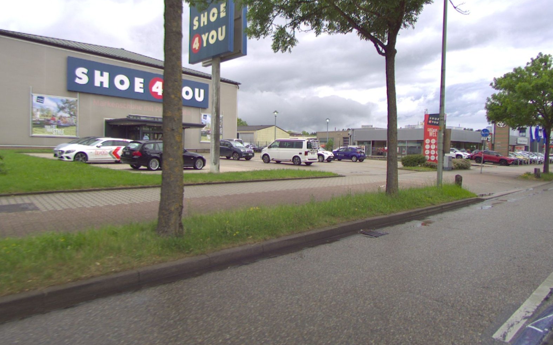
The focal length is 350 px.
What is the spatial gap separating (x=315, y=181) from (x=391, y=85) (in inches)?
224

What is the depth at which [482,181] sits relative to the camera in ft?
61.2

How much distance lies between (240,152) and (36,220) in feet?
79.2

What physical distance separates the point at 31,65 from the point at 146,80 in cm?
1160

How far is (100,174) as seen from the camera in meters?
11.7

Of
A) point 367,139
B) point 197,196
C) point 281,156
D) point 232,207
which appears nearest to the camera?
point 232,207

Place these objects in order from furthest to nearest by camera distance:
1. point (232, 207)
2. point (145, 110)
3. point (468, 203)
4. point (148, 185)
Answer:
point (145, 110)
point (468, 203)
point (148, 185)
point (232, 207)

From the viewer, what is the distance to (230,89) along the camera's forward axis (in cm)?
5056

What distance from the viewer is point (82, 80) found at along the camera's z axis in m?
34.3

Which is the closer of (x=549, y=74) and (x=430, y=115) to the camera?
(x=549, y=74)

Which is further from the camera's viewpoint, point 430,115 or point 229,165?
point 430,115

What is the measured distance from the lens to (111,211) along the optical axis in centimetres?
724

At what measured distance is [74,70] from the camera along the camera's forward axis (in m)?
33.5

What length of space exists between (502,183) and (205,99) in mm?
36813

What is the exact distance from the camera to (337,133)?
262 ft

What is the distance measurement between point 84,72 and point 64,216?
3366cm

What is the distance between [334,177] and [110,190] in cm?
1015

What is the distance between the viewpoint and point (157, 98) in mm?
41002

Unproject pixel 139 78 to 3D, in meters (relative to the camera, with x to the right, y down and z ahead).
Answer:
(-15.89, -10.45, 39.04)

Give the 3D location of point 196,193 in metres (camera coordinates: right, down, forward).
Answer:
(-2.34, 0.59, 10.08)

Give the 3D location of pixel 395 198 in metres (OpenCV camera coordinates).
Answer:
(3.23, 0.68, 9.70)

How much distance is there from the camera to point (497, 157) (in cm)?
4190

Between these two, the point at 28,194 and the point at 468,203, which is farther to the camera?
the point at 468,203
